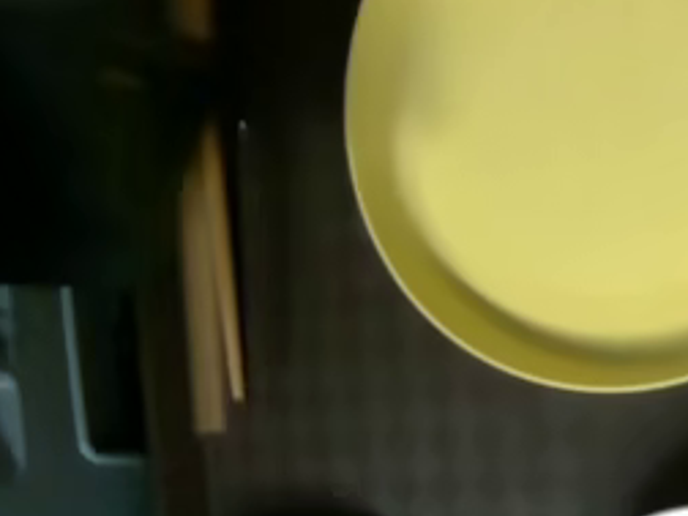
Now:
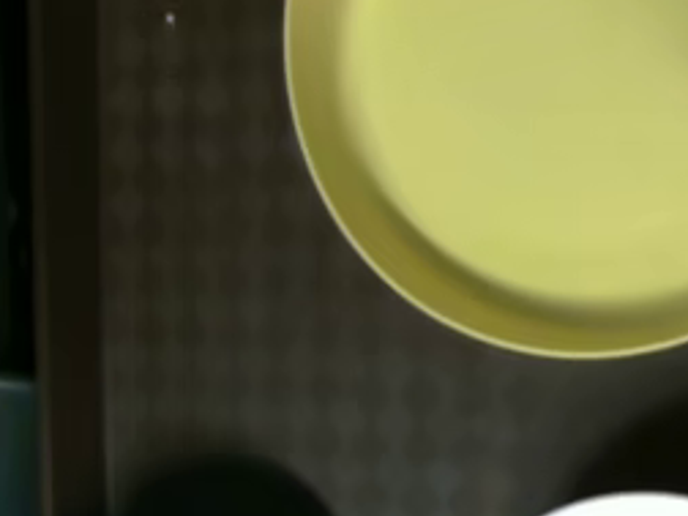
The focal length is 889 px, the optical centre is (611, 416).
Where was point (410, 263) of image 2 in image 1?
[471, 321]
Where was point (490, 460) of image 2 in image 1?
[556, 491]
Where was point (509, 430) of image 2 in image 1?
[571, 462]
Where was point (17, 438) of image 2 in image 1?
[134, 508]
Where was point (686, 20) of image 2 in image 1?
out of view
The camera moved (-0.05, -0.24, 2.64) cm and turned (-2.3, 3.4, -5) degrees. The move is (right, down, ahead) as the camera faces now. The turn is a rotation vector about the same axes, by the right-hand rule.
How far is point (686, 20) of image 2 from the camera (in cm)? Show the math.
In image 1: out of view, so can't triangulate
Depth ~ 24.5 cm
